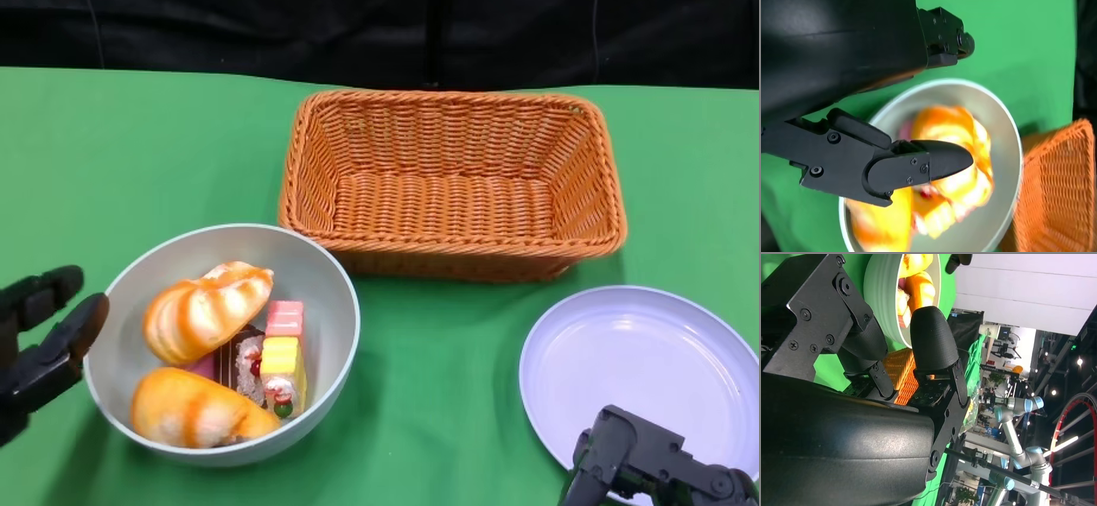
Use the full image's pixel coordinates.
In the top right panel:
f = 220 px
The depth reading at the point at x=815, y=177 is 9.8cm.
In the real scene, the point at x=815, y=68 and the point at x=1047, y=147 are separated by 31.2cm, point to point.
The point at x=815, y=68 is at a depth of 6.8cm.
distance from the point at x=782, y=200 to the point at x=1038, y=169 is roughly 42.4cm
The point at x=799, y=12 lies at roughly 6.4cm from the camera.
